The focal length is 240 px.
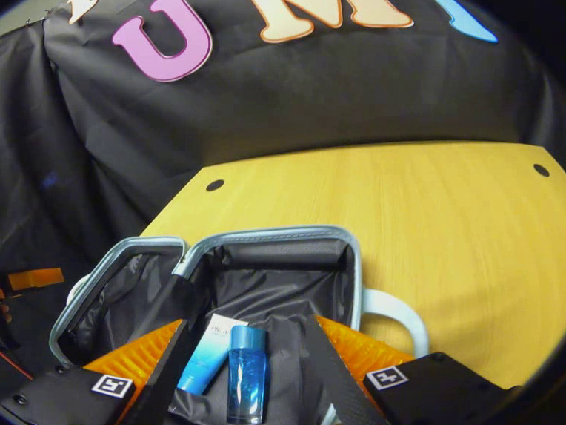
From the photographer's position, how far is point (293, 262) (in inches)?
11.34

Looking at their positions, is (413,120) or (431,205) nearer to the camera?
(431,205)

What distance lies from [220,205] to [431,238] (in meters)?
0.434

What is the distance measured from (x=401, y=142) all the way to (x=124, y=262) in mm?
702

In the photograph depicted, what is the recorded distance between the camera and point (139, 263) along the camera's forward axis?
0.353 meters

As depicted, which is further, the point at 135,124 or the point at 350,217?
the point at 135,124

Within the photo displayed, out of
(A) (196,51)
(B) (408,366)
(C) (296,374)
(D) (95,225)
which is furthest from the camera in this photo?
(D) (95,225)

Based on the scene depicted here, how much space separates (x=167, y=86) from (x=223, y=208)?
1.364ft

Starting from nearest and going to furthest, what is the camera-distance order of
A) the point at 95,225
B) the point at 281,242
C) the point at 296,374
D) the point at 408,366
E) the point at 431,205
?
the point at 408,366
the point at 296,374
the point at 281,242
the point at 431,205
the point at 95,225

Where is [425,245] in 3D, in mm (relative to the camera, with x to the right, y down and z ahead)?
(220, 52, 314)

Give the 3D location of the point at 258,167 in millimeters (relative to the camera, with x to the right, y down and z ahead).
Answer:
(-62, -135, 612)

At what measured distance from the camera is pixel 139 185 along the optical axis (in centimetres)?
78.3

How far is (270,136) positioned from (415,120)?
38.7cm

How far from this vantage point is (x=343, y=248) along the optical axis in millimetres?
263

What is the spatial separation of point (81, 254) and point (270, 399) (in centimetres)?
95.6

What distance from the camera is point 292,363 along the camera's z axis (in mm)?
208

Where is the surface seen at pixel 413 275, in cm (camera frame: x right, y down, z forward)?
(18.2, 9.2, 28.0)

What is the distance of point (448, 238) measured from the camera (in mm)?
310

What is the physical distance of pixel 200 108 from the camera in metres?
0.554

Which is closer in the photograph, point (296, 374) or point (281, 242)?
point (296, 374)

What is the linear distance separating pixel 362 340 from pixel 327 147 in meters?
0.572

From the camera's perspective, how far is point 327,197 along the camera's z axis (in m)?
0.455

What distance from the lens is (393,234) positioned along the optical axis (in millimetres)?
347
